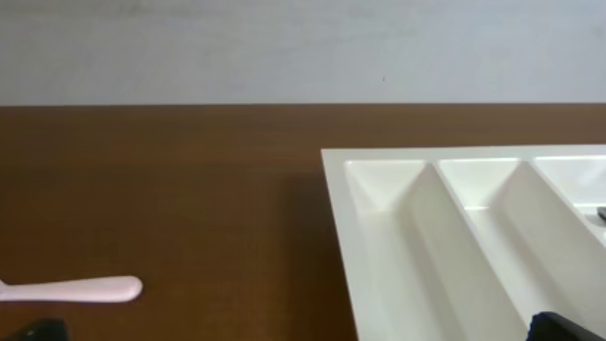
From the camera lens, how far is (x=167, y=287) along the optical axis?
0.340 meters

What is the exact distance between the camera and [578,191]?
1.391ft

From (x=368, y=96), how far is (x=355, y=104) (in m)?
0.019

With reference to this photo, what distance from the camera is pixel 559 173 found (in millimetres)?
416

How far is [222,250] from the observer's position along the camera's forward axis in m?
0.374

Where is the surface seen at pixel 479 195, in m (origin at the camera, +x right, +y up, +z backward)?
(0.154, -0.022, -0.418)

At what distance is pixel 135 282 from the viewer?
1.105 ft

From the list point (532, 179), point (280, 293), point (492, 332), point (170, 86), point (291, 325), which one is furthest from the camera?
point (170, 86)

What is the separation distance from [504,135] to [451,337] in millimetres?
316

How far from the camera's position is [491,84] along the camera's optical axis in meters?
0.616

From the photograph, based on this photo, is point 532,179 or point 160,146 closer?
point 532,179

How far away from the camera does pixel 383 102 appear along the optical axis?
619 millimetres

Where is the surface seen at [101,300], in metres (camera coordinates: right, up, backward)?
(-0.137, -0.089, -0.325)

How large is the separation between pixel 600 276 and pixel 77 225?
0.390 metres

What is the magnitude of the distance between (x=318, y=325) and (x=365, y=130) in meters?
0.288

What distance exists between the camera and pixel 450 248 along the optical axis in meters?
0.350

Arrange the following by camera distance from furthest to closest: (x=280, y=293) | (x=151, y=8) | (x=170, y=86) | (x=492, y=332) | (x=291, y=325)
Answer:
1. (x=170, y=86)
2. (x=151, y=8)
3. (x=280, y=293)
4. (x=291, y=325)
5. (x=492, y=332)

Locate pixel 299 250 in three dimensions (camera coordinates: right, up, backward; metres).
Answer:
(-0.003, -0.062, -0.376)

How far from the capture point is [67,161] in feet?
1.580

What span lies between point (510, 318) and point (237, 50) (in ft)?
1.403

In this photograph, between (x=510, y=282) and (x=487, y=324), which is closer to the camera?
(x=487, y=324)

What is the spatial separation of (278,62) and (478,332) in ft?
1.296

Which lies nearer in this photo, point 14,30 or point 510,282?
point 510,282
